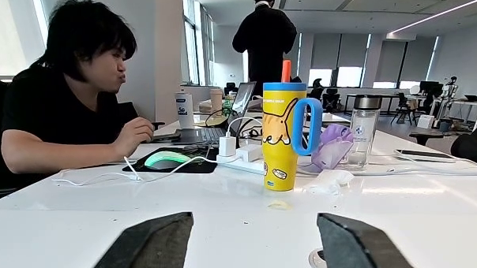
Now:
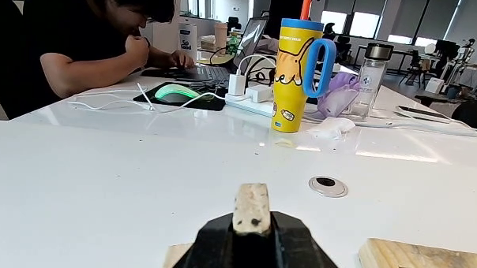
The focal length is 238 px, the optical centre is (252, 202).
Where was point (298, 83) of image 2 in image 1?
[286, 142]
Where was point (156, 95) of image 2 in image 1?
[146, 163]
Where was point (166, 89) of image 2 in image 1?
[156, 157]
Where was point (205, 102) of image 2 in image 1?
[196, 165]
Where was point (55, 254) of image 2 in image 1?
out of view
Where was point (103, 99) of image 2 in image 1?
[91, 173]
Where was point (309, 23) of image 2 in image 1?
[291, 84]
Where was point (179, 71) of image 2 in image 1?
[174, 135]
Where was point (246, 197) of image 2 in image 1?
moved
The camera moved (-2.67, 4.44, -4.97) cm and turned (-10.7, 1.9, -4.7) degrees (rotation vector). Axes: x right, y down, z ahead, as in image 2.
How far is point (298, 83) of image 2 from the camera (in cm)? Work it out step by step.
In image 1: (286, 142)
Lens distortion: small
Corrected for the turn = (286, 142) rotated by (10.7, -1.9, 4.7) degrees = (287, 95)
Parallax in y = 95 - 83 = 12 px
Pixels from centre = 95 - 202 = -107 px
Depth = (focal length * move down - pixels from centre * move ahead) / parallax = (238 * 4.44 - (-107) * (-4.97)) / 12 = (1056.72 - 531.79) / 12 = 524.93 / 12 = 43.7 cm
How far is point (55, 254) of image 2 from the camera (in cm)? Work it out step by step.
In image 1: out of view, so can't triangulate
Depth: about 21.0 cm
